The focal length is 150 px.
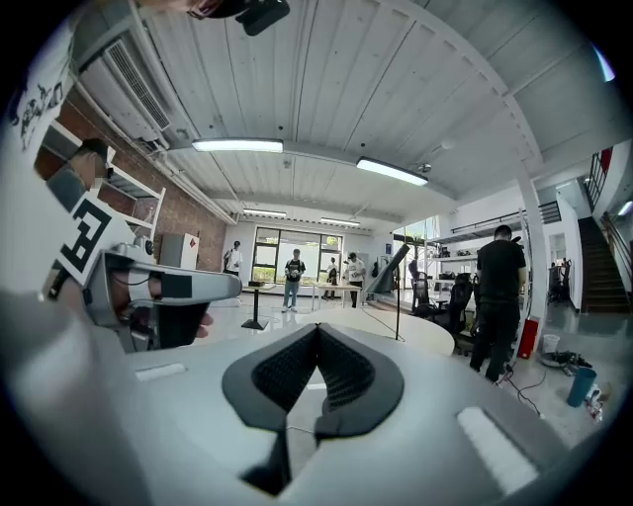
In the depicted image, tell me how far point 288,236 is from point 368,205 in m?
2.311

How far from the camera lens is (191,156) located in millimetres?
1648

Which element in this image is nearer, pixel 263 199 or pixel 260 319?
pixel 260 319

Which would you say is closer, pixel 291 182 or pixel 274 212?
pixel 291 182

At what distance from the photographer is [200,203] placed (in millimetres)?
2775

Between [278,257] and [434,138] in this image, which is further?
[278,257]

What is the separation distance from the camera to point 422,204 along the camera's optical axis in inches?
106.00

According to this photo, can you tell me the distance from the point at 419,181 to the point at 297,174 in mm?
1824

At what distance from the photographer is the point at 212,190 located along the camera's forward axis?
9.052 feet

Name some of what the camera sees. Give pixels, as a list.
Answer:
- lamp [391,269]

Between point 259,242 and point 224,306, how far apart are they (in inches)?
80.15

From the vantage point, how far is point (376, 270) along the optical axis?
442.2 centimetres

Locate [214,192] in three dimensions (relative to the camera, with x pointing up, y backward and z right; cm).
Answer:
(135.7, -279.9, -232.6)

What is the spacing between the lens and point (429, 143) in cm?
126.9

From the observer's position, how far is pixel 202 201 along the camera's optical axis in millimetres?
2605

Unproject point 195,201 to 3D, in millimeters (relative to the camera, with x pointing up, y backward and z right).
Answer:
(1133, -2618, -2684)

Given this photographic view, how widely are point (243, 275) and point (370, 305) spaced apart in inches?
143.42

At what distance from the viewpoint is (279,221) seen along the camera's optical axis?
4.167m
